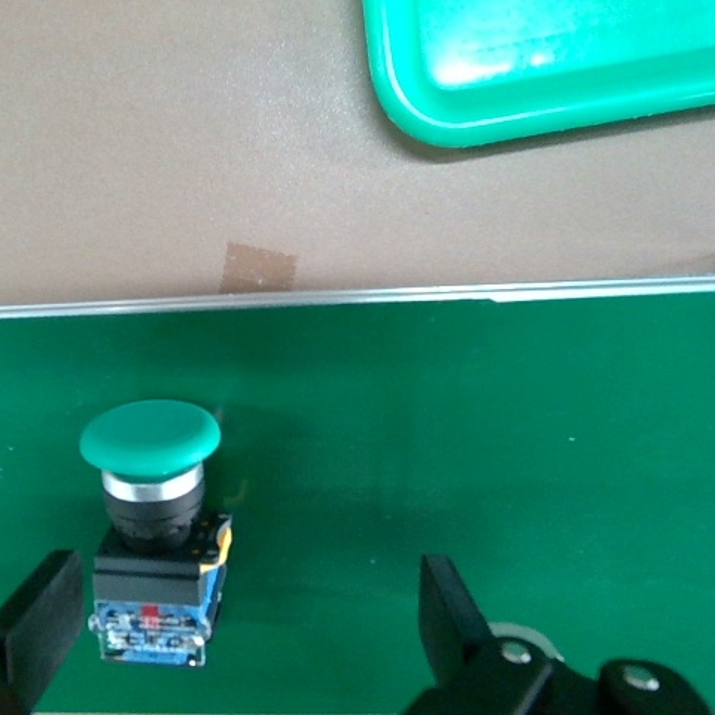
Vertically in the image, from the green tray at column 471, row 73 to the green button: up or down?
Down
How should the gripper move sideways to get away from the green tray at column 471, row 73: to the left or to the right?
Left
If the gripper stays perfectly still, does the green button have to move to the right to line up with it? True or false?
True
